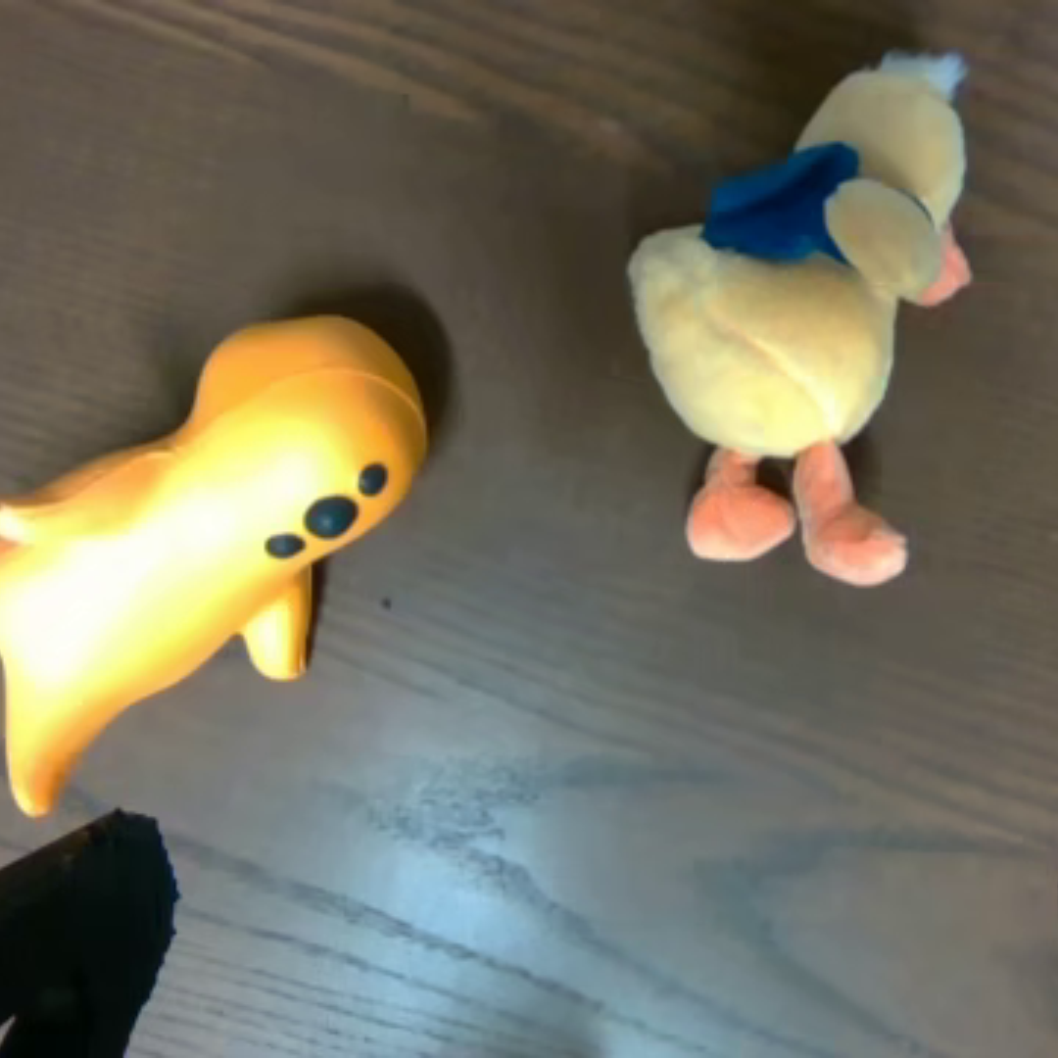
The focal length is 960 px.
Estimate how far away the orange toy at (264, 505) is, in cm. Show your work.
Real span ≈ 12.8 cm
Edge pixels: (6, 680), (420, 400)
Apparent span = sqrt((420 - 6)^2 + (680 - 400)^2) = 500 px
Distance = focal length * real span / apparent span = 960 * 12.8 / 500 = 24.6 cm
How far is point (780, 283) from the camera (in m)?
0.24
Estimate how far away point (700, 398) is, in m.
0.25
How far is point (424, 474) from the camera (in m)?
0.30
